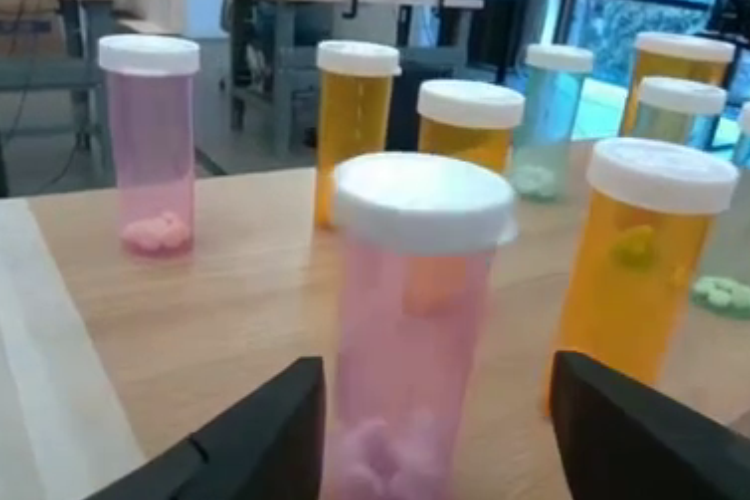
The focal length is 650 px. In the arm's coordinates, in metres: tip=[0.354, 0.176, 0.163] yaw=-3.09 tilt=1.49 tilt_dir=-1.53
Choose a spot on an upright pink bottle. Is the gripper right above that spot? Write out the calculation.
Upright pink bottle: at (416, 337)
Going straight down, the gripper lands at: (436, 383)
Error right in the image ≈ -0.005 m
Error up in the image ≈ -0.002 m
Image right, in the arm's axes = (cos(yaw), sin(yaw)) = (cos(-3.09), sin(-3.09)) = (-0.999, -0.052)
Image up, in the arm's axes = (-sin(yaw), cos(yaw)) = (0.052, -0.999)
Move = error right × image right + error up × image up = -0.005 × (-0.999, -0.052) + (-0.002) × (0.052, -0.999) = (0.005, 0.002) m
Target = tip + move = (0.354, 0.176) + (0.005, 0.002) = (0.359, 0.178) m
Distance to move = √(0.005² + 0.002²) = 0.005 m
Lined up (within 0.02 m)? 0.005 < 0.02, so yes
